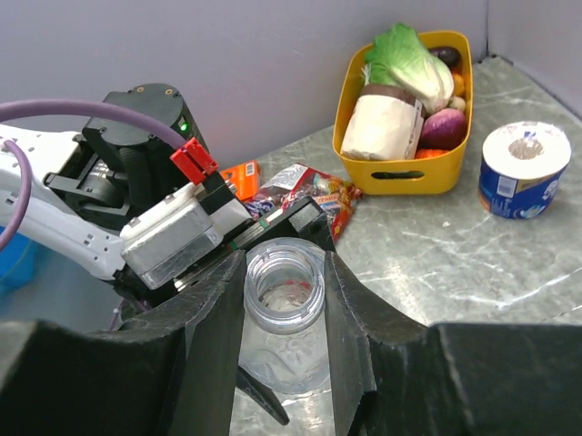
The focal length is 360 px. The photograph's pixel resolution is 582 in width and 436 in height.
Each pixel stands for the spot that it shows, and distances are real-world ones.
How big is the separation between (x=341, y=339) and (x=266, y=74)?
0.695 m

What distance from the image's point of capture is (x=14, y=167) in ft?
1.003

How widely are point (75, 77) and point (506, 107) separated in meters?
0.779

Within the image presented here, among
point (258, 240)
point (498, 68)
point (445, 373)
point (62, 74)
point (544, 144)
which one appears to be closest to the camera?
point (445, 373)

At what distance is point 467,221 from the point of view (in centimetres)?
56.4

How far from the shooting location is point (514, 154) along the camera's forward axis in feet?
1.591

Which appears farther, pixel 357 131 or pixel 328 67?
pixel 328 67

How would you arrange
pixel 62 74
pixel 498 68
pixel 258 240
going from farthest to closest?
pixel 498 68, pixel 62 74, pixel 258 240

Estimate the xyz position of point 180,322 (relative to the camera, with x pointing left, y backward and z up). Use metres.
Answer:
(0.025, -0.077, -0.023)

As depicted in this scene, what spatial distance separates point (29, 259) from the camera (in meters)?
0.826

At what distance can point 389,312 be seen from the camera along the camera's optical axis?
3.30 inches

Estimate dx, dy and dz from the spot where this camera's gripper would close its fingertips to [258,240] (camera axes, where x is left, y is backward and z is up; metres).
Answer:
(0.018, -0.067, 0.004)

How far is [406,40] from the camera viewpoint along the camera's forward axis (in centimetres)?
58.9

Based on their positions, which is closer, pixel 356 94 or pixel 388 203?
pixel 388 203

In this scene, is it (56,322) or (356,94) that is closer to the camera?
(356,94)

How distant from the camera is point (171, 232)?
0.185 m

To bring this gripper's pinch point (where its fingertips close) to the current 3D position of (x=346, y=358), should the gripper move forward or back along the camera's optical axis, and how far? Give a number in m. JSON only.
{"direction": "back", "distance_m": 0.077}

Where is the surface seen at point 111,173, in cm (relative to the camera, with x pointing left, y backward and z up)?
(14.0, -26.8, 3.2)

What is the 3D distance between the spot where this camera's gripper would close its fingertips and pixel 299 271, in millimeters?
21

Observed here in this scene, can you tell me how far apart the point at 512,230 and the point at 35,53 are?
80.7 cm

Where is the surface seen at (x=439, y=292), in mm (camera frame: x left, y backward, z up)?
(-207, -518, -112)

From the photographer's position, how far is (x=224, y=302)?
0.327 ft

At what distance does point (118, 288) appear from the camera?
56.4 centimetres

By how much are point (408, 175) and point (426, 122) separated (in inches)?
3.48

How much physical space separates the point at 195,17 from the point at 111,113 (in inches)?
19.81

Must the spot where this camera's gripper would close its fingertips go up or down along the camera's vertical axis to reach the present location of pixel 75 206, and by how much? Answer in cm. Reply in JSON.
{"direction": "up", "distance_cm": 2.6}

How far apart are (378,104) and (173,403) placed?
53.2cm
